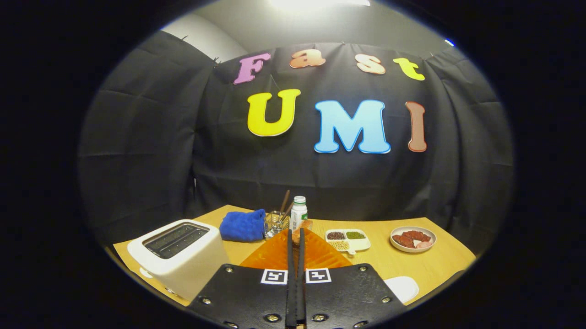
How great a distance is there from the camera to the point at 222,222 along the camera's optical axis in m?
0.457

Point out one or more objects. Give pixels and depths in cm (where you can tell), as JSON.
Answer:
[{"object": "white bottle", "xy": [299, 212], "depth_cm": 44.1}, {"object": "blue cloth", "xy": [243, 225], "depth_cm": 46.3}, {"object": "white toaster", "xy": [180, 256]}, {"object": "orange leaf-shaped mat", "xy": [321, 256]}, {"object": "wooden table", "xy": [439, 265]}]

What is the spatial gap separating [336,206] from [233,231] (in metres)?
0.468

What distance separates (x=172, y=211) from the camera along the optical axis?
0.709 metres

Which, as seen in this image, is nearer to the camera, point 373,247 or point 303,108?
point 373,247

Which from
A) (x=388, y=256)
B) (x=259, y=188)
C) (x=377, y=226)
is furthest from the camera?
(x=259, y=188)

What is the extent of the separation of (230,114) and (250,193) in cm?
56.2

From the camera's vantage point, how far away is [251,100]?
0.766m

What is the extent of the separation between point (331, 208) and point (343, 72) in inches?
32.89

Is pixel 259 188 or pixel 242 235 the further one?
pixel 259 188

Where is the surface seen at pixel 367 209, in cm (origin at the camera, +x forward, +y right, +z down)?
(64.0, 33.4, 21.2)

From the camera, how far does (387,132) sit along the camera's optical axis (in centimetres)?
59.0

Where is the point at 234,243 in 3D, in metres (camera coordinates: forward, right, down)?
(0.426, -0.218, 0.289)

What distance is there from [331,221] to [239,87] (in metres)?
1.065

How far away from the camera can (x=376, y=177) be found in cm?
62.1

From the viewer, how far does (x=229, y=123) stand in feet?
2.618

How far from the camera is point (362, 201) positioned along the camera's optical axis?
0.644 meters

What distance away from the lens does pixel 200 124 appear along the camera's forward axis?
2.793 ft
